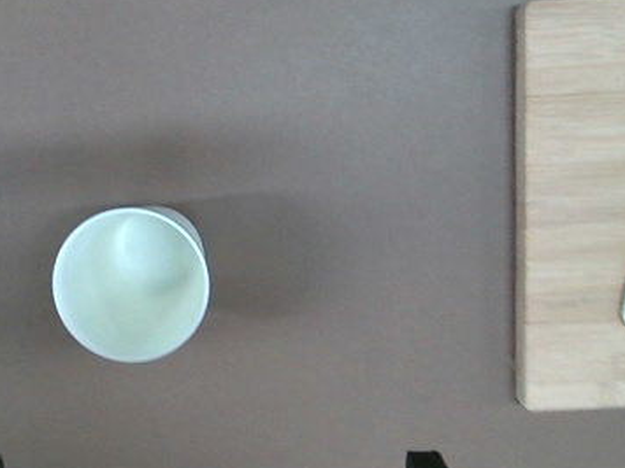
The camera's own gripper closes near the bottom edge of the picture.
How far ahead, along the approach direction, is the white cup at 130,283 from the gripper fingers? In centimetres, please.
24.4 centimetres from the fingertips.
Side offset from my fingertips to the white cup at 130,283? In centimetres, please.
5.8 centimetres left, roughly.
